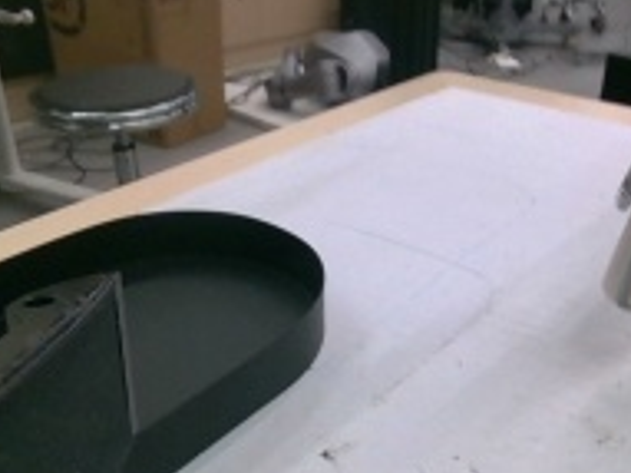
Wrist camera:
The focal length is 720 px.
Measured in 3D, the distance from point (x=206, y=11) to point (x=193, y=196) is 191 cm.
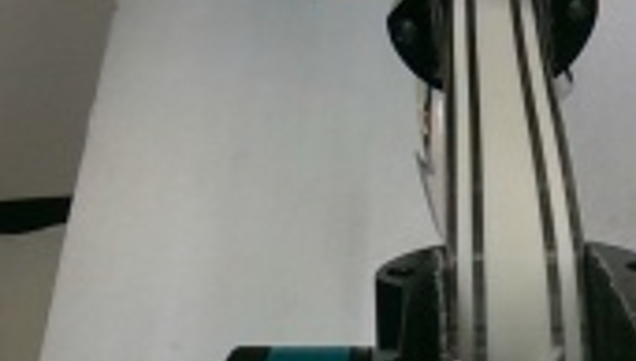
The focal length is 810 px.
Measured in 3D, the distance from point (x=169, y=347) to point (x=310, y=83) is 12 cm.
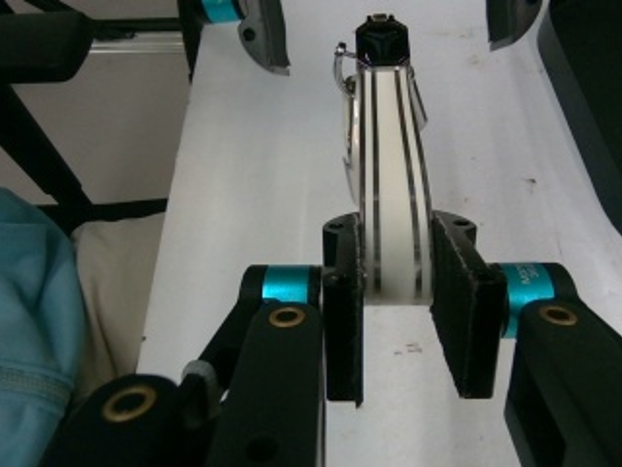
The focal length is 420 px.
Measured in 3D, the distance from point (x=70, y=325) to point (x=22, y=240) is 11 cm.
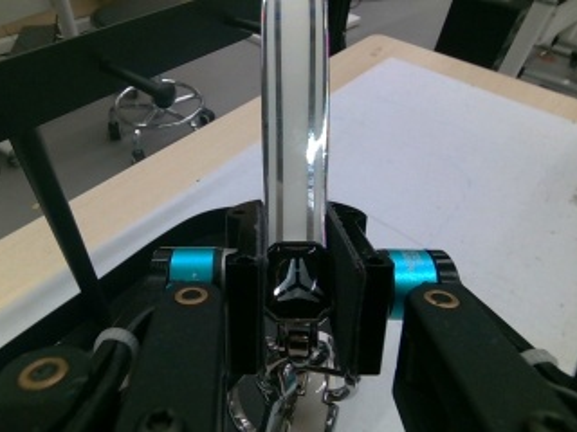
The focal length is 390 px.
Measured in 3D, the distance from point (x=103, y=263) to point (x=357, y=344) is 28 cm.
